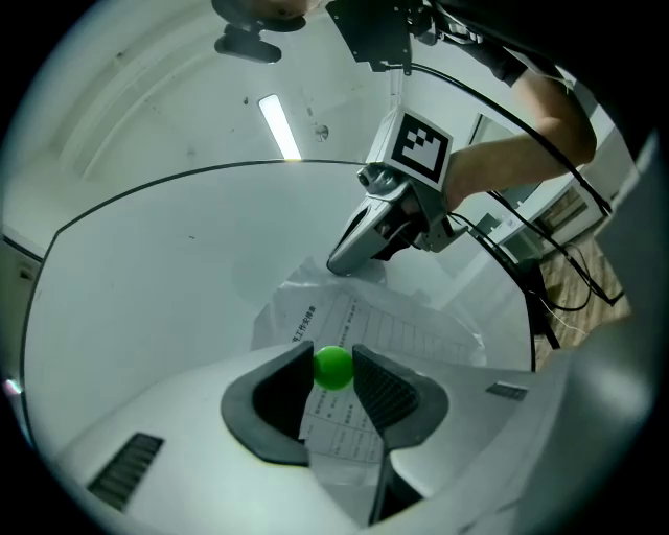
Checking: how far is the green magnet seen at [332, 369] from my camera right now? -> 10.3 cm
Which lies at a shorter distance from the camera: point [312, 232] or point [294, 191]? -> point [312, 232]
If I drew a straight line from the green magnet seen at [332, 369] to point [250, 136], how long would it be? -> 239.5 cm
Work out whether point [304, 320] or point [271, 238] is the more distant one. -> point [271, 238]
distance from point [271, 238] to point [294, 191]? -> 15.4 cm
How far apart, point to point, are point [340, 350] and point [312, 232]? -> 17.6 cm
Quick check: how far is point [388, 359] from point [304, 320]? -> 9.0 cm
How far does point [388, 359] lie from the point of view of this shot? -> 8.1 cm
